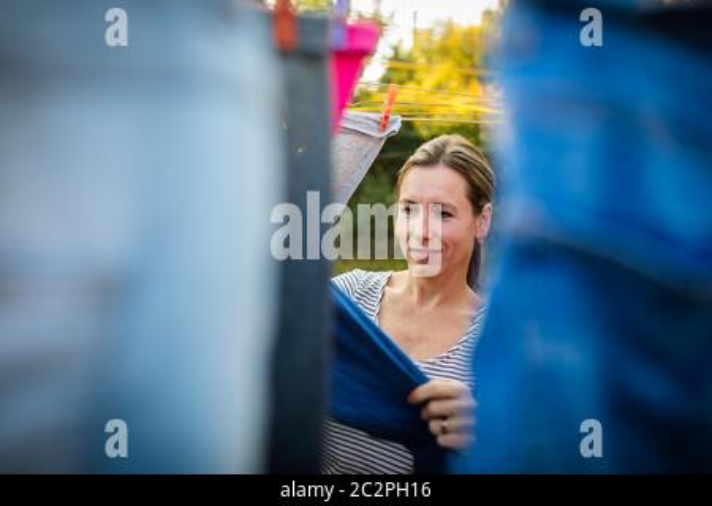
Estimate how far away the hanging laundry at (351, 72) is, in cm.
106.7
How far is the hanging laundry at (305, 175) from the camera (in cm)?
91.6
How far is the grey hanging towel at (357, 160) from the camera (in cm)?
177.7
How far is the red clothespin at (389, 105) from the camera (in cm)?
178.9
